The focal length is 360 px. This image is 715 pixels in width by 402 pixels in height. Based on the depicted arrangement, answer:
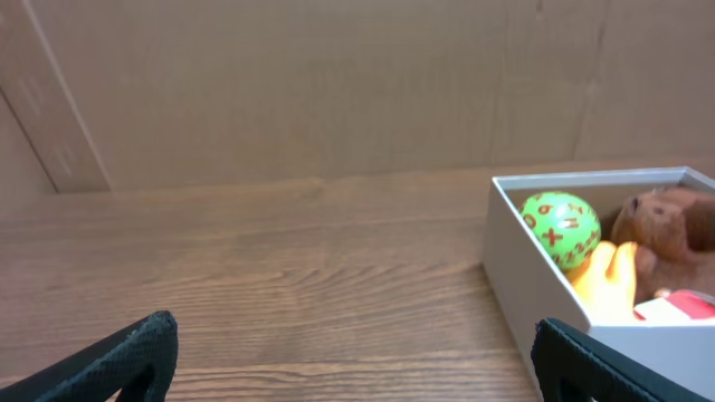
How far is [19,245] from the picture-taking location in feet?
1.648

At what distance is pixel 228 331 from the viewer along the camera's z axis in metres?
0.342

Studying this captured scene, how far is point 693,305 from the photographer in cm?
26.4

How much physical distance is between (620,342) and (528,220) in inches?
4.50

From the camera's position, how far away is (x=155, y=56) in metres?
0.526

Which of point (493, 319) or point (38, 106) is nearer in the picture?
point (493, 319)

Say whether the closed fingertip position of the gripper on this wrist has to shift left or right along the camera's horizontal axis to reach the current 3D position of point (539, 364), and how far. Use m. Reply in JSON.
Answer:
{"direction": "right", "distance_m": 0.048}

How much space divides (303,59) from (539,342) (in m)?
0.520

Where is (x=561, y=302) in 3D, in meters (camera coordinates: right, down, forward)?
(0.128, 0.063, 0.227)

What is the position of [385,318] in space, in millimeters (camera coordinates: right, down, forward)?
(26, 110, 344)

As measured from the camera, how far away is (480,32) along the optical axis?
52.1cm

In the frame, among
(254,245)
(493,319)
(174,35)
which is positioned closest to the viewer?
(493,319)

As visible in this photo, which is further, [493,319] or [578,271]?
[493,319]

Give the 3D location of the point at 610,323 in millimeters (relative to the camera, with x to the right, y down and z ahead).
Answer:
(136, 65, 194)

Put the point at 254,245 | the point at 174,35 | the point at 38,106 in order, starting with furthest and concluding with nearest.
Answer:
the point at 38,106
the point at 174,35
the point at 254,245

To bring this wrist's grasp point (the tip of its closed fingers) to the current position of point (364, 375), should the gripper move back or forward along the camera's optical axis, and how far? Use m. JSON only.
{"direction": "forward", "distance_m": 0.197}

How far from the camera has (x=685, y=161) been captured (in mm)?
593

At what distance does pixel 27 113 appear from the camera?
56.8 centimetres

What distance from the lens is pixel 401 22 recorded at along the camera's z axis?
1.678ft

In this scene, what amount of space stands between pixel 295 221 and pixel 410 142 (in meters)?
0.234

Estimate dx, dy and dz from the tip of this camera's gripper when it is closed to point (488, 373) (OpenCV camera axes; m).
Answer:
(0.104, 0.102, 0.192)

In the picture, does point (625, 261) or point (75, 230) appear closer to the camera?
point (625, 261)

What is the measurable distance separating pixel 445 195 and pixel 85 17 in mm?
570

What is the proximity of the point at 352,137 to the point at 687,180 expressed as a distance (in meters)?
0.419

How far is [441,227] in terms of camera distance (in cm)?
47.1

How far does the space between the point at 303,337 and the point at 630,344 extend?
244 millimetres

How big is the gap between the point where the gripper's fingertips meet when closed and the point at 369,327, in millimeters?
254
